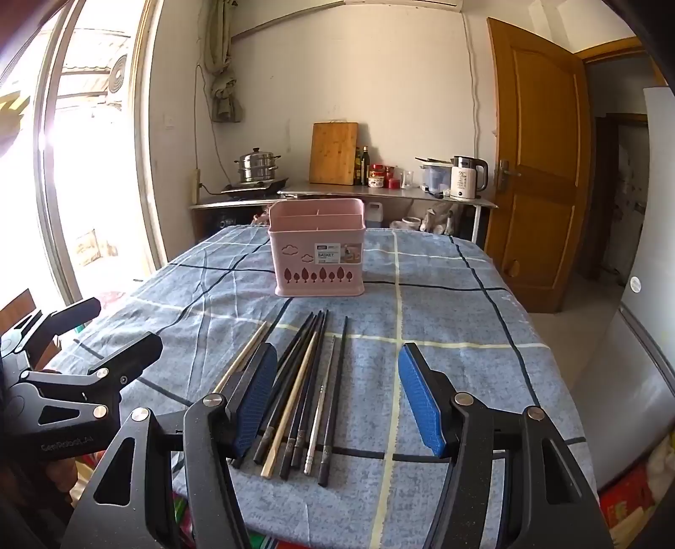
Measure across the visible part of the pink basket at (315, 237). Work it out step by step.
Actual span ≈ 13.8 cm
Edges: (271, 248), (362, 246)
Span in pixels = √((362 − 271)² + (248 − 246)²) = 91 px
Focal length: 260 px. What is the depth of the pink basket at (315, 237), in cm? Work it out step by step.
Depth = focal length × actual span ÷ span in pixels = 260 × 13.8 ÷ 91 = 39.4 cm
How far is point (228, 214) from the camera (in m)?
1.578
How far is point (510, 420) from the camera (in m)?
0.066
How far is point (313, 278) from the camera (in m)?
0.412
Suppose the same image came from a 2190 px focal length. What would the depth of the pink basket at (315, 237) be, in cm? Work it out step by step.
Depth = focal length × actual span ÷ span in pixels = 2190 × 13.8 ÷ 91 = 332.1 cm
